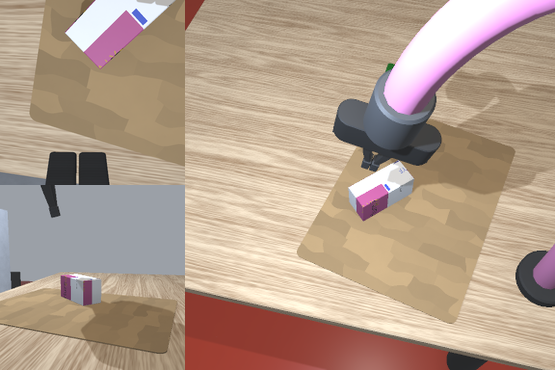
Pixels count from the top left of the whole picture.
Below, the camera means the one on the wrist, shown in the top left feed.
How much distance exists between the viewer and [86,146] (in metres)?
0.329

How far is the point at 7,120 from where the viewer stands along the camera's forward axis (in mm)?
338

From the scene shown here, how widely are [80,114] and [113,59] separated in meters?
0.080

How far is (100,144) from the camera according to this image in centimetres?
32.5

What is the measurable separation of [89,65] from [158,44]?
7.8cm

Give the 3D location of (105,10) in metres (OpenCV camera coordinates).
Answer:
(0.011, -0.069, 0.216)

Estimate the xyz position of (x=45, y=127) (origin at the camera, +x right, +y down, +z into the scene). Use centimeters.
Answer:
(-6.2, 4.6, 33.1)

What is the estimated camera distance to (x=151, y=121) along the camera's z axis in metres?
0.301

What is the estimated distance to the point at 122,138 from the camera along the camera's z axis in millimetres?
315

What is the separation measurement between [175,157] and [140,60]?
0.126 m

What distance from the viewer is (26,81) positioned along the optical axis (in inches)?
12.34

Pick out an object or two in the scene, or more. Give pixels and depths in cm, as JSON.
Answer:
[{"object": "box", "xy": [129, 5], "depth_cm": 21.2}]

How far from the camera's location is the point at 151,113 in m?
0.298

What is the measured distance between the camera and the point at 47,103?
0.317 m
